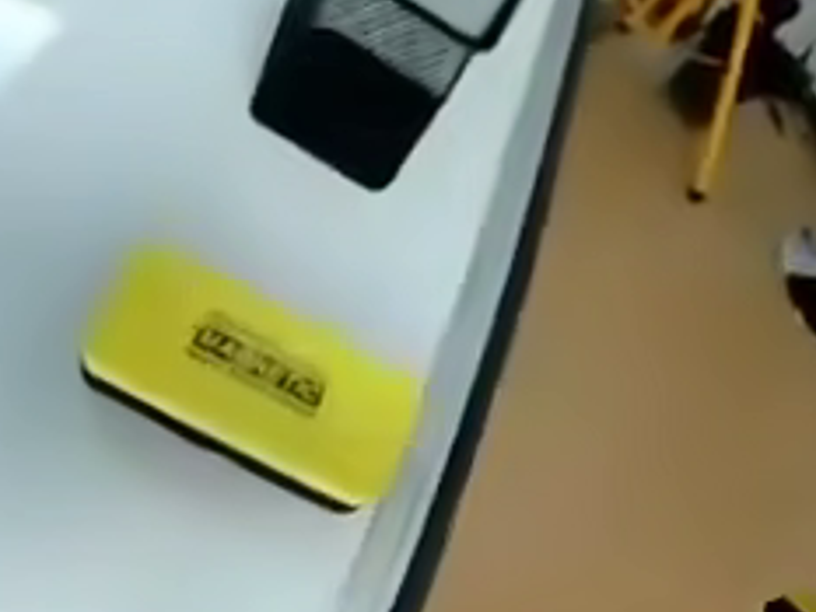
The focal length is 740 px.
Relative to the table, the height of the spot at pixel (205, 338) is 1.1 in.
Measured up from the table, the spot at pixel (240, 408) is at 1.0 in.
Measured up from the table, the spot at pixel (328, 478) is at 1.0 in.
